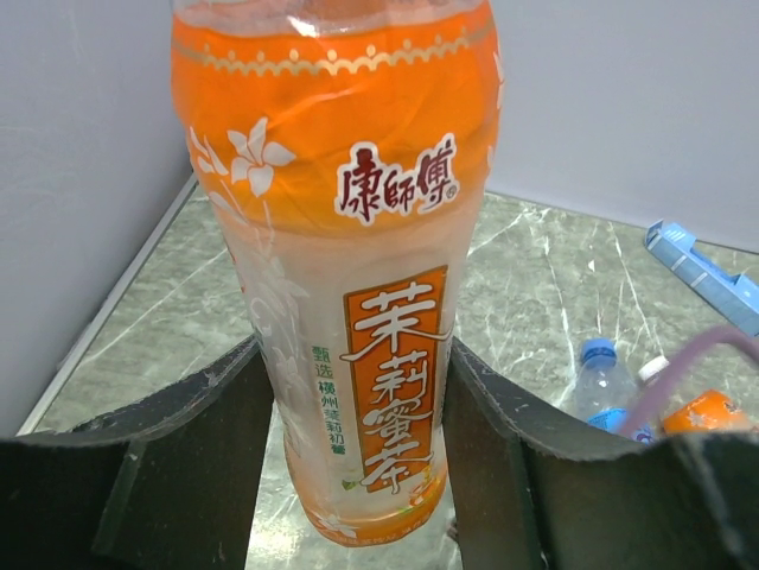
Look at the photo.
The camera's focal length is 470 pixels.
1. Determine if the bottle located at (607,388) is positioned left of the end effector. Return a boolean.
false
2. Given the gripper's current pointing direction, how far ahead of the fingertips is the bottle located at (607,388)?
14.4 cm from the fingertips.
